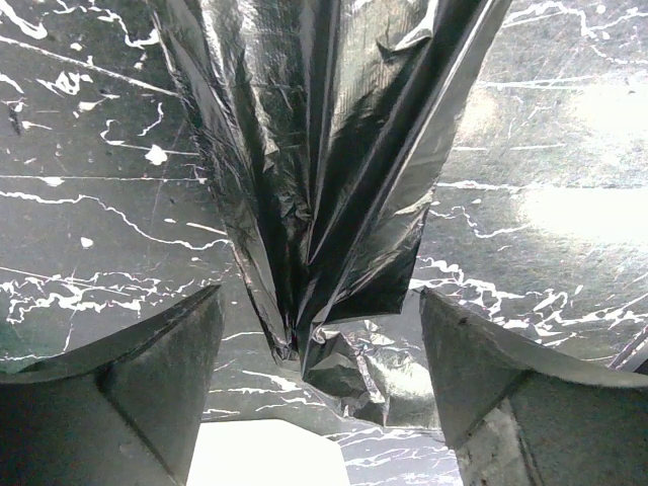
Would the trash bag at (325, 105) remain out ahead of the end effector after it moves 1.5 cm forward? yep
